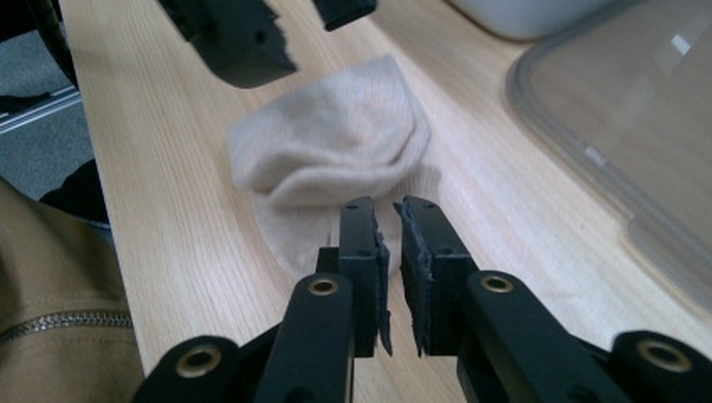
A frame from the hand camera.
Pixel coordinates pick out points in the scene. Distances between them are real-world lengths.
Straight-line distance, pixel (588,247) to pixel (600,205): 2 centimetres.
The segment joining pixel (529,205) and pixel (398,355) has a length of 8 centimetres.
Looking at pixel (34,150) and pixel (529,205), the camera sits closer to pixel (529,205).
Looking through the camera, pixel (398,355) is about 13 centimetres away.
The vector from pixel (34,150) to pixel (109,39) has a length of 115 centimetres.
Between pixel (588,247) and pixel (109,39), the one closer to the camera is pixel (588,247).
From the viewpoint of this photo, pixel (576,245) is 15 centimetres away.
